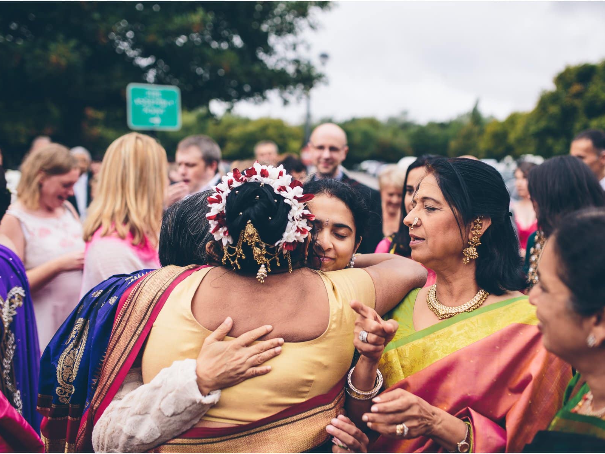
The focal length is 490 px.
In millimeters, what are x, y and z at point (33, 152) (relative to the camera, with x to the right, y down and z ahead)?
(-2089, -576, 3869)

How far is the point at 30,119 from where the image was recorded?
1263 cm

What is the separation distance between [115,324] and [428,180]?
1471 millimetres

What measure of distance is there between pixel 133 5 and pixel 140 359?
43.4 ft

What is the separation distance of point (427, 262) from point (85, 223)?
2363 millimetres

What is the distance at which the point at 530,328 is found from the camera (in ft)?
6.45

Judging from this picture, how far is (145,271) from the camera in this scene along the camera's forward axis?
2374 millimetres

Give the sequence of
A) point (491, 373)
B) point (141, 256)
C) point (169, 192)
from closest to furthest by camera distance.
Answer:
point (491, 373)
point (141, 256)
point (169, 192)

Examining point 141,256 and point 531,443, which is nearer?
point 531,443

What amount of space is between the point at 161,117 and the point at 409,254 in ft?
18.6

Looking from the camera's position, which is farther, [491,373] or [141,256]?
[141,256]

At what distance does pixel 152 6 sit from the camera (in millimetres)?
13414

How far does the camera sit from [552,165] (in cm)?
336

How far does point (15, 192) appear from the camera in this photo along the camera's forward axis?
5248 millimetres

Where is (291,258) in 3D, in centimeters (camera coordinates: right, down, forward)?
(-4, 12, 189)

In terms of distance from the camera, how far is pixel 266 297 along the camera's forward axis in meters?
1.79

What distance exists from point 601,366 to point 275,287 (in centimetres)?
107

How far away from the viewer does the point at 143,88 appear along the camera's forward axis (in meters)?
7.63

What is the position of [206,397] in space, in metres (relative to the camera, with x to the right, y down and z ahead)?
(-0.33, 0.59, 1.72)

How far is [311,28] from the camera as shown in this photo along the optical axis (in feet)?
50.1

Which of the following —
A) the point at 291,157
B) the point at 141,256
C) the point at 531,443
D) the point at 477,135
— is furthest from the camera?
the point at 477,135

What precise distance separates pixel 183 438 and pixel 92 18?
41.8 ft
